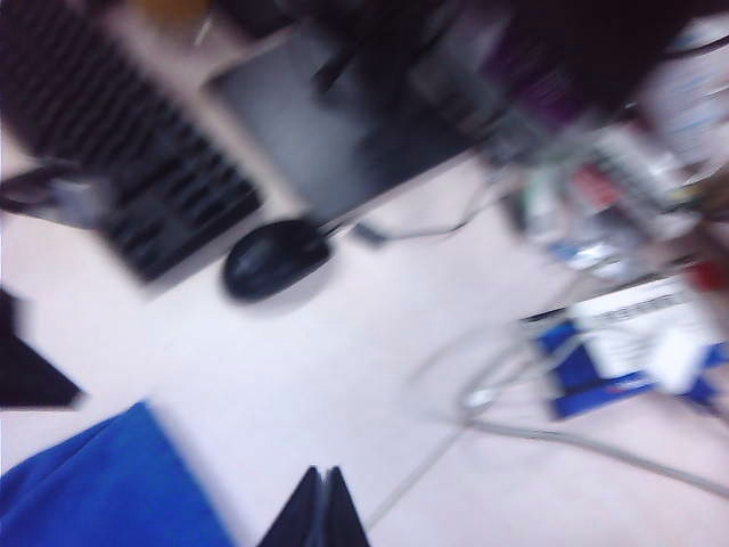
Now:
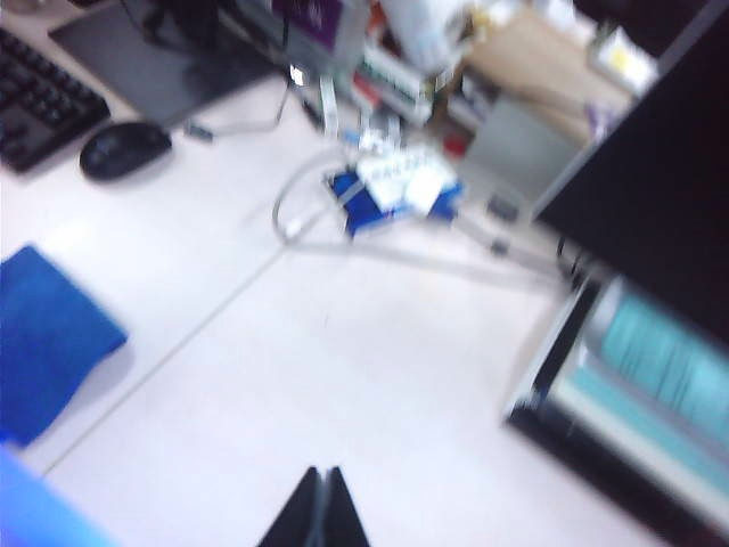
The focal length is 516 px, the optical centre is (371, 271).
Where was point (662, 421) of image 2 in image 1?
out of view
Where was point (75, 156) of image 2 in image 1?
[216, 263]
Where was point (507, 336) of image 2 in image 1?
out of view
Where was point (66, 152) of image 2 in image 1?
[206, 256]
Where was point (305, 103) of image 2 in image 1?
[504, 194]
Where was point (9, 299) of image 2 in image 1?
[107, 482]
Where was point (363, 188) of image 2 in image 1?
[581, 347]
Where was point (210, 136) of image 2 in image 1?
[380, 239]
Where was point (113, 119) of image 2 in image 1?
[266, 212]
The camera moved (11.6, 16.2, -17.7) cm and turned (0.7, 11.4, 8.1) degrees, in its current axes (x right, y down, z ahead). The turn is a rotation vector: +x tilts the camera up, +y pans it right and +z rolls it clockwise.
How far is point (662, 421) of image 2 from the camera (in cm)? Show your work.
In image 1: out of view, so can't triangulate
Depth ≈ 52.4 cm
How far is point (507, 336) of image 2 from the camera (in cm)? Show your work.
In image 1: out of view, so can't triangulate
Depth ≈ 65.7 cm
